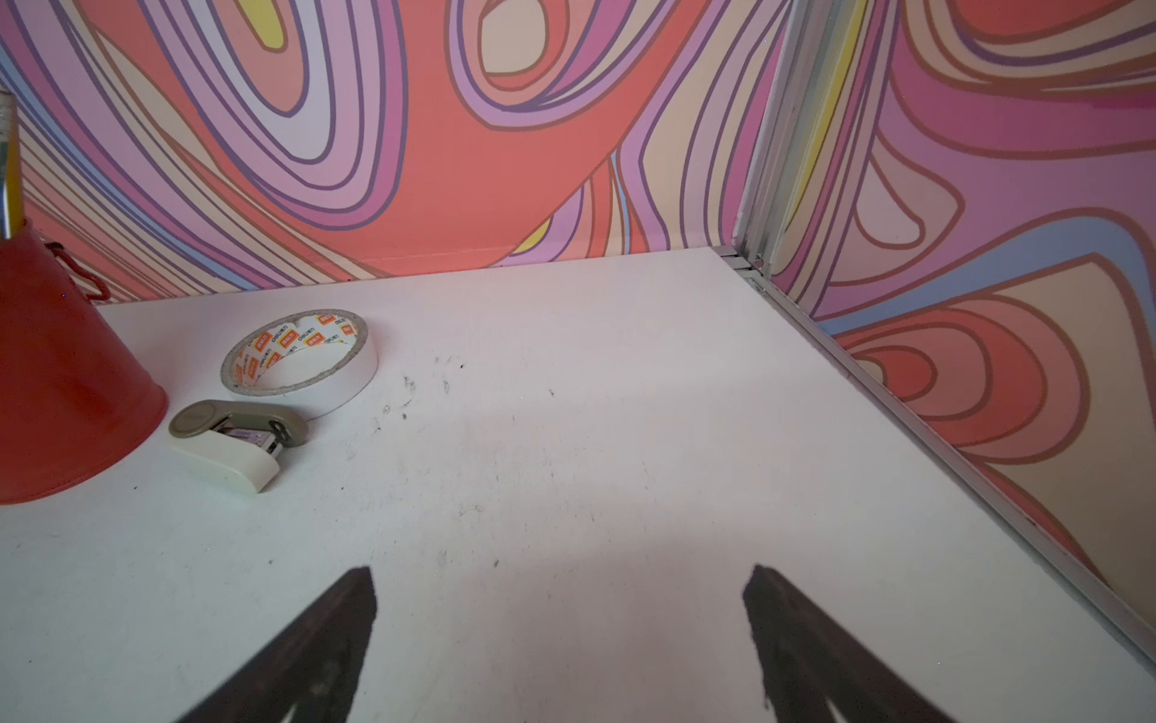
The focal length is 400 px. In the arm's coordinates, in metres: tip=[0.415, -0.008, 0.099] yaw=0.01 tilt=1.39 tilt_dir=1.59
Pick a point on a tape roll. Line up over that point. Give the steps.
Tape roll: at (303, 363)
Spot straight below the gripper: (556, 715)
Offset right in the image ≈ -0.189 m
Offset up in the image ≈ 0.197 m
Image right, in the arm's axes = (cos(yaw), sin(yaw)) = (cos(0.01), sin(0.01)) = (1.000, 0.010)
Image up, in the arm's axes = (-sin(yaw), cos(yaw)) = (-0.010, 1.000)
Move = offset right × image right + offset up × image up = -0.189 × (1.000, 0.010) + 0.197 × (-0.010, 1.000) = (-0.191, 0.195) m
Target = tip + move = (0.415, -0.008) + (-0.191, 0.195) = (0.224, 0.187) m
Distance to move = √((-0.191)² + 0.195²) = 0.273 m
Already lined up (within 0.02 m)? 0.273 ≥ 0.02, so no
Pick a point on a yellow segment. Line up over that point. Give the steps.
Yellow segment: at (536, 237)
Spot straight below the gripper: (556, 715)
Offset right in the image ≈ -0.019 m
Offset up in the image ≈ 0.383 m
Image right, in the arm's axes = (cos(yaw), sin(yaw)) = (cos(0.01), sin(0.01)) = (1.000, 0.010)
Image up, in the arm's axes = (-sin(yaw), cos(yaw)) = (-0.010, 1.000)
Move = offset right × image right + offset up × image up = -0.019 × (1.000, 0.010) + 0.383 × (-0.010, 1.000) = (-0.023, 0.383) m
Target = tip + move = (0.415, -0.008) + (-0.023, 0.383) = (0.392, 0.375) m
Distance to move = √((-0.023)² + 0.383²) = 0.384 m
Already lined up (within 0.02 m)? 0.384 ≥ 0.02, so no
